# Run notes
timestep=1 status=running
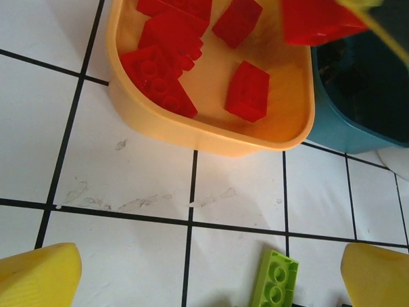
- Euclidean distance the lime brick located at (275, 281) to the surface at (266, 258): 0.8 in
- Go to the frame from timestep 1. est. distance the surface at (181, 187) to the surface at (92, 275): 3.4 in
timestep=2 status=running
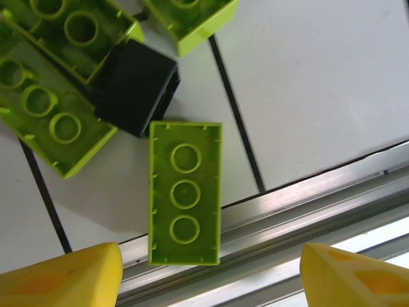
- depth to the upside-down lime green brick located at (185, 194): 4.7 in
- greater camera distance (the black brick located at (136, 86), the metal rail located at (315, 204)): The metal rail
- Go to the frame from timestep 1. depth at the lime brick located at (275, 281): 8.6 in
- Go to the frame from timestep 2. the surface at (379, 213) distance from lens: 5.4 in
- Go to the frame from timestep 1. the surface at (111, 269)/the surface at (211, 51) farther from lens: The surface at (211, 51)
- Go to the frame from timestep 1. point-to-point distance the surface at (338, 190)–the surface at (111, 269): 9.9 in
